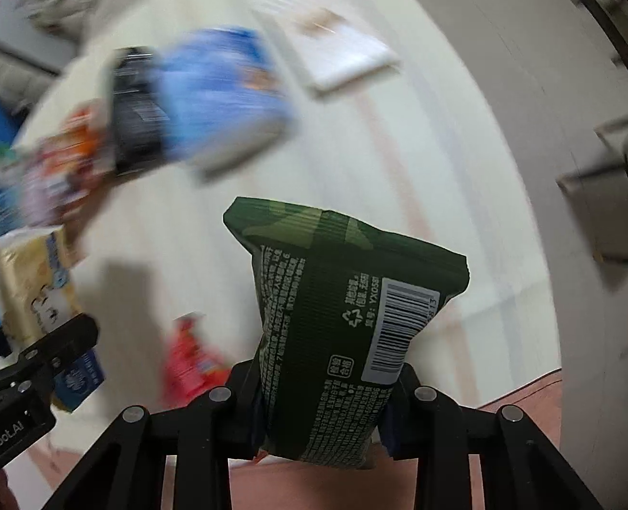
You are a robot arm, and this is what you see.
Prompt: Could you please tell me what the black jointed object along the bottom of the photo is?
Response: A robotic gripper

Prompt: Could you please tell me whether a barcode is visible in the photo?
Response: Yes, a barcode is visible.

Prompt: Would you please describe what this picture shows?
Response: A black gripper holds a dark green packet with white printed text above a pale tabletop, with several colorful packages scattered around it.

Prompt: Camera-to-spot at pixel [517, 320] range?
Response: It's 154 mm away.

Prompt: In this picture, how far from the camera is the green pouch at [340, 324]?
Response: 71 mm.

